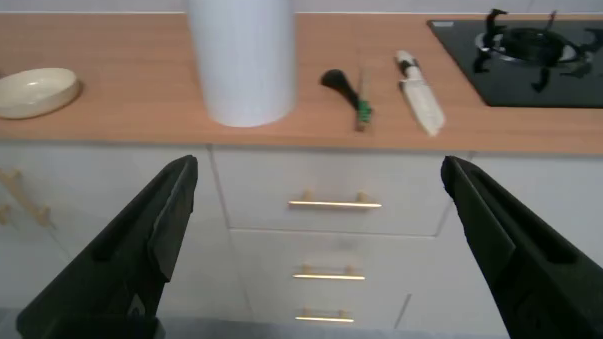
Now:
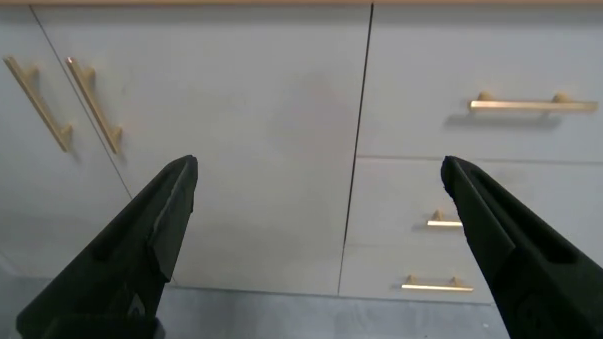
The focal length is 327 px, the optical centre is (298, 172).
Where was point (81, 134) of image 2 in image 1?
[16, 210]
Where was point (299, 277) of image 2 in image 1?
[218, 307]
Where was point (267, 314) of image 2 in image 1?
[198, 336]
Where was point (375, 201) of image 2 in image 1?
[254, 257]
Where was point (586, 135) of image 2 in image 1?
[389, 217]
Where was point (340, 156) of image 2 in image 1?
[215, 228]
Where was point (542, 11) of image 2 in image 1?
[316, 150]
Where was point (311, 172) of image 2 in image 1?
[198, 237]
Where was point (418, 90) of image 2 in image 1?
[254, 190]
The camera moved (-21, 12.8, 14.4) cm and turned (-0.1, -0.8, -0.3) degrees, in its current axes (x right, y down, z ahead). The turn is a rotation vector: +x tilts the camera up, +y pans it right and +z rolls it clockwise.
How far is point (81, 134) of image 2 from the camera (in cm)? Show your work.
Match in image 1: (16, 210)
Lens distortion: small
With the camera's turn undone = (16, 210) rotated by (0.1, 0.8, 0.3) degrees = (24, 208)
Disparity in y = 208 - 134 = 74 px
Pixels from centre = 208 - 172 = 36 px
Depth = (focal length × move down - pixels from centre × move ahead) / disparity = (327 × 12.8 - 36 × 14.4) / 74 = (4185.6 - 518.4) / 74 = 3667.2 / 74 = 49.6 cm
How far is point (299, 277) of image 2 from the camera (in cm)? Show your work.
Match in image 1: (218, 307)
Lens distortion: small
With the camera's turn undone = (218, 307) rotated by (0.1, 0.8, 0.3) degrees = (222, 305)
Disparity in x = 222 - 299 = -77 px
Pixels from centre = 222 - 298 = -76 px
Depth = (focal length × move right - pixels from centre × move ahead) / disparity = (327 × (-21) - (-76) × 14.4) / (-77) = (-6867 - (-1094.4)) / (-77) = -5772.6 / (-77) = 75.0 cm
